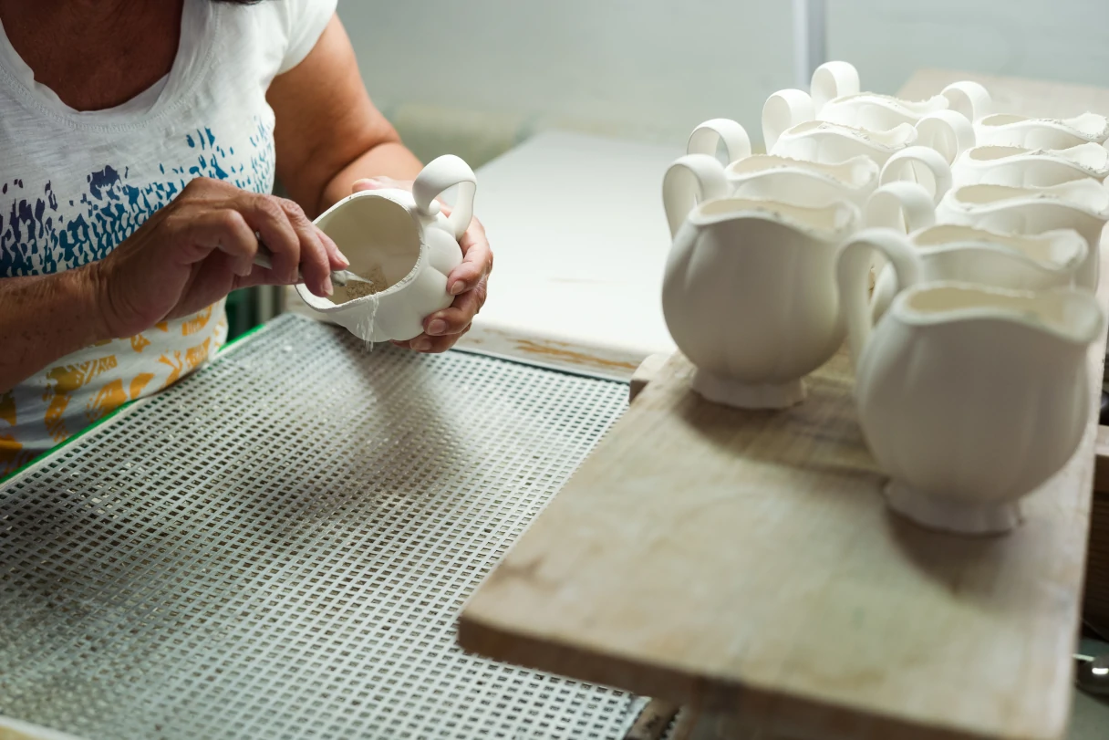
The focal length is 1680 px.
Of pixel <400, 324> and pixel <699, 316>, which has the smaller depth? pixel <699, 316>
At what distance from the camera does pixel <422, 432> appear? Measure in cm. 135.0
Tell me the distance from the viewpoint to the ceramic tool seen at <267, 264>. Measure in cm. 114.4
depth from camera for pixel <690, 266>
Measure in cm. 96.2
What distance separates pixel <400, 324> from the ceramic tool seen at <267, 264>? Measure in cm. 11.2
